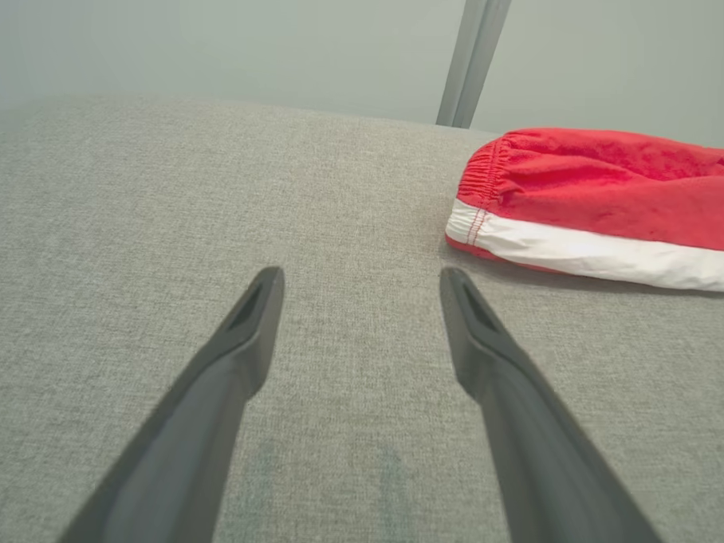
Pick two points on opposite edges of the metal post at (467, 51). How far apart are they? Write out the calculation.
True size ≈ 6.9 cm
Opposite edges: (454, 48), (492, 58)
Size in pixels = √((492 - 454)² + (58 - 48)²) = 39 px
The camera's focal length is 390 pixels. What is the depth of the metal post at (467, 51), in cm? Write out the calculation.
Distance = focal length · true size / size in pixels = 390 · 6.9 / 39 = 69.0 cm
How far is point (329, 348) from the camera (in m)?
0.178
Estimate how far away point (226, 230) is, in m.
0.229
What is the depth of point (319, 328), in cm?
18.6
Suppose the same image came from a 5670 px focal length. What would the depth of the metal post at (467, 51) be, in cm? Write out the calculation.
Distance = focal length · true size / size in pixels = 5670 · 6.9 / 39 = 1003.2 cm
